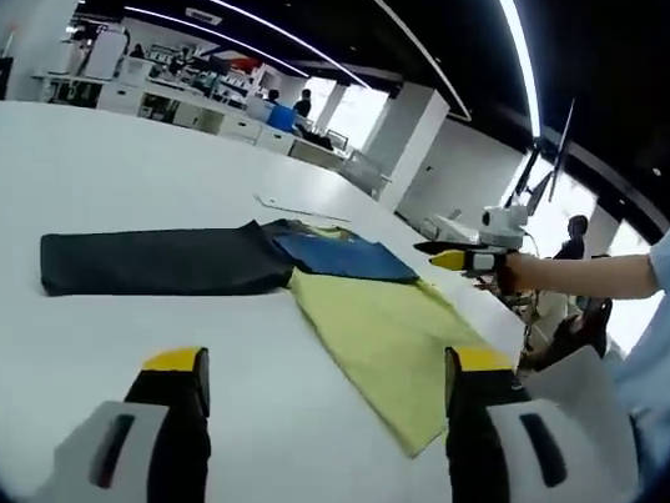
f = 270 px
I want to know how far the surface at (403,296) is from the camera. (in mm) 470 mm.
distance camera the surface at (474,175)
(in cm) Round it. 452 cm.
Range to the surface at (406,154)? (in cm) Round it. 423 cm.
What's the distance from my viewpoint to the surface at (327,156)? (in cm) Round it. 302 cm.
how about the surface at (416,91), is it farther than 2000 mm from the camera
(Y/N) Y.
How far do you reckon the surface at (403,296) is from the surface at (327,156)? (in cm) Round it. 284 cm.
